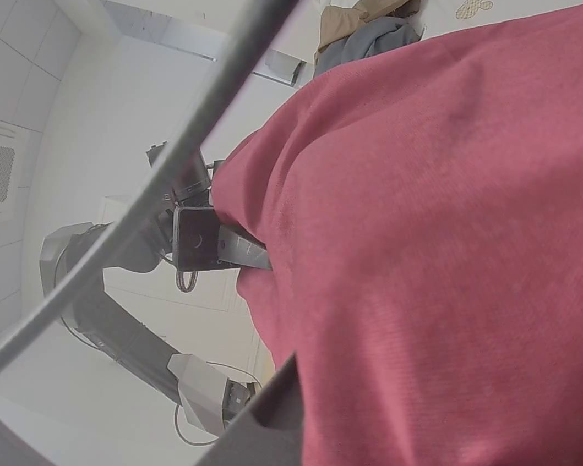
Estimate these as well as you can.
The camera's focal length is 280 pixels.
Prompt: At what distance from the camera does pixel (271, 98) appear? Tell me briefly.
Response: About 322.7 centimeters.

Prompt: How far is pixel (250, 260) from me, looking through this camera? Tell me briefly.
Response: Roughly 20.3 centimeters from the viewpoint.

Prompt: Roughly how far is pixel (197, 199) from pixel (406, 20) in the actual scene? Answer in a sentence.
Response: The distance is about 62.5 centimeters.

Prompt: If I'm looking through this camera, how far away is pixel (123, 153)? Tell me briefly.
Response: Depth: 254.0 centimeters.

Prompt: Estimate depth: pixel (263, 263). Tell me briefly.
Response: 19.1 centimeters.

Prompt: what is distance of pixel (406, 20) to the camera
Tell me briefly.
Response: Somewhere near 51.7 centimeters.

Prompt: Estimate the distance from the camera to pixel (197, 199). Tell me briefly.
Response: 30.4 centimeters from the camera.

